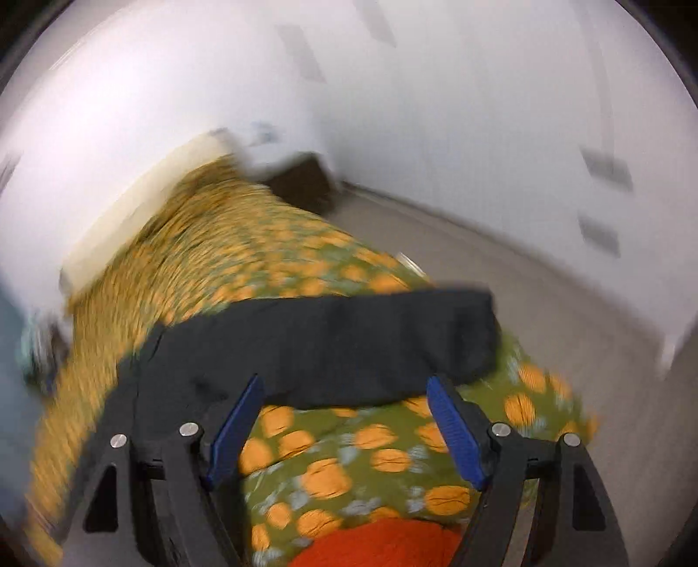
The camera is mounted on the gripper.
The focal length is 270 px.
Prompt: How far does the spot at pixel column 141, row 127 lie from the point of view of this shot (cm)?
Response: 112.5

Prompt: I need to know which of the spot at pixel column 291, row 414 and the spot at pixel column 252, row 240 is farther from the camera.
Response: spot at pixel column 252, row 240

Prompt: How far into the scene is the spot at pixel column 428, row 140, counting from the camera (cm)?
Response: 92.1

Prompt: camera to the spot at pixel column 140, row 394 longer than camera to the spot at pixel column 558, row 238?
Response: no

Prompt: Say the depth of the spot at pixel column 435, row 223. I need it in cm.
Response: 127.4

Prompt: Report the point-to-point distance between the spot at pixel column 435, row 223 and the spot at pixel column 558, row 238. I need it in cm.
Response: 69.6

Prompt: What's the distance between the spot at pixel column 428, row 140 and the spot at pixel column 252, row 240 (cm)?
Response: 79.9

